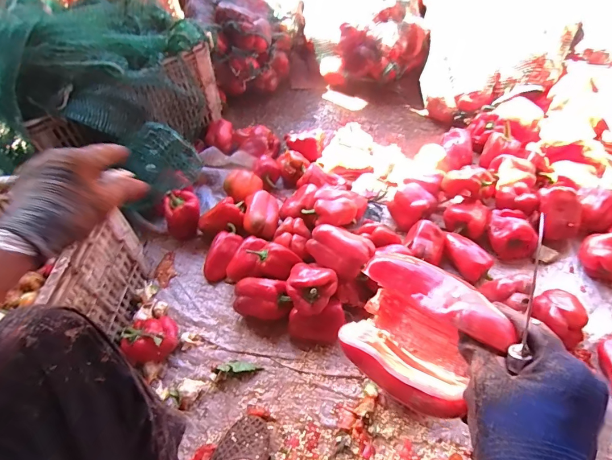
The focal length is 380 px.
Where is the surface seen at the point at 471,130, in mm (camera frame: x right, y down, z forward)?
(462, -279, 1055)

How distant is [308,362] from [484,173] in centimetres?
57.5

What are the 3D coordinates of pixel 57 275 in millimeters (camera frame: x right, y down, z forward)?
(-382, 70, 581)

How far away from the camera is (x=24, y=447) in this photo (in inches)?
11.83

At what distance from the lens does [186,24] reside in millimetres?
931

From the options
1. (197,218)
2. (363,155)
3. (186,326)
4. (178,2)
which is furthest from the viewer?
(178,2)

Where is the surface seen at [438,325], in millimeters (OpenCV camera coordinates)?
(117, 84, 333)

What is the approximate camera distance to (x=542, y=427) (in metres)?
0.211

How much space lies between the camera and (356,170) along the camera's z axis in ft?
3.325

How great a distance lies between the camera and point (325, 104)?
49.71 inches

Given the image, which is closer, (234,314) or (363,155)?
(234,314)

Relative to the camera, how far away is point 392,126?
1188 mm

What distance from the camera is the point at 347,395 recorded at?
704 mm

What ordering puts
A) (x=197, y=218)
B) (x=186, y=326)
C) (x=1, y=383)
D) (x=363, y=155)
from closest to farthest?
(x=1, y=383) → (x=186, y=326) → (x=197, y=218) → (x=363, y=155)

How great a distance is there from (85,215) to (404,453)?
61.3cm

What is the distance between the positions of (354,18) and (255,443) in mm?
1186

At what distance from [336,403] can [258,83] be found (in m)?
0.993

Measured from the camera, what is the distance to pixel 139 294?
0.825 m

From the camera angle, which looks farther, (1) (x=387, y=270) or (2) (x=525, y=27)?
(2) (x=525, y=27)

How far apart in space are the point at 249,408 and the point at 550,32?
4.131 ft

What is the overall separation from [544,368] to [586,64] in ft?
3.557

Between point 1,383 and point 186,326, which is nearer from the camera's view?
point 1,383

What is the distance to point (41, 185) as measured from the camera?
13.05 inches
